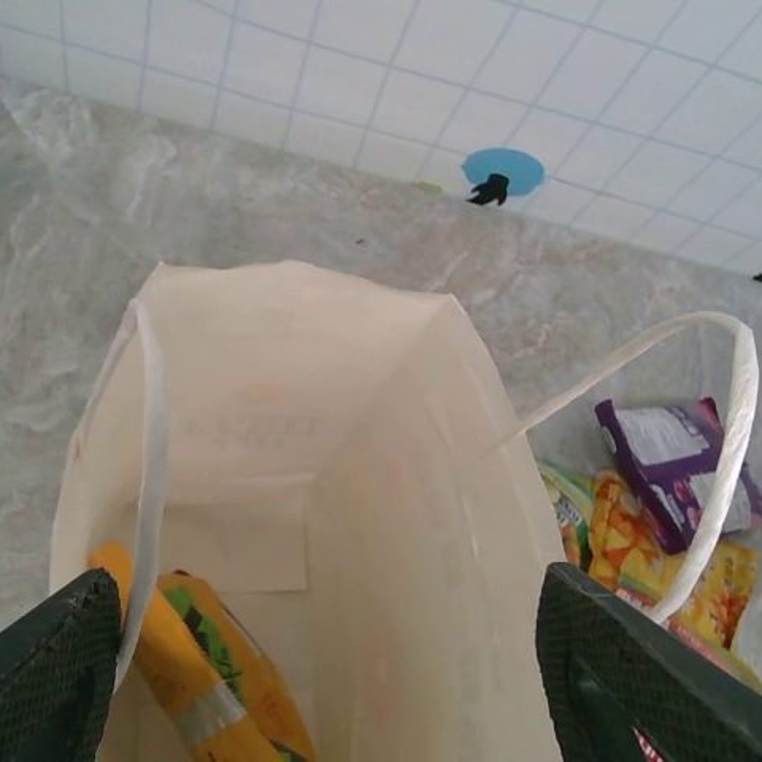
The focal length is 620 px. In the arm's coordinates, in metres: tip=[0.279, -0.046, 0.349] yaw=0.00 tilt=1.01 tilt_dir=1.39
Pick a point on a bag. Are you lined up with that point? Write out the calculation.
Bag: at (351, 492)
Where the gripper would land if lowered straight down: (204, 678)
Offset right in the image ≈ 0.085 m
Offset up in the image ≈ 0.106 m
Image right, in the arm's axes = (cos(yaw), sin(yaw)) = (cos(0.00), sin(0.00)) = (1.000, 0.000)
Image up, in the arm's axes = (-sin(yaw), cos(yaw)) = (0.000, 1.000)
Move = offset right · image right + offset up · image up = 0.085 · (1.000, 0.000) + 0.106 · (0.000, 1.000) = (0.085, 0.106) m
New position = tip + move = (0.279, -0.046) + (0.085, 0.106) = (0.364, 0.060) m
Length of the move = √(0.085² + 0.106²) = 0.136 m
Lined up (within 0.02 m)? 0.136 ≥ 0.02, so no
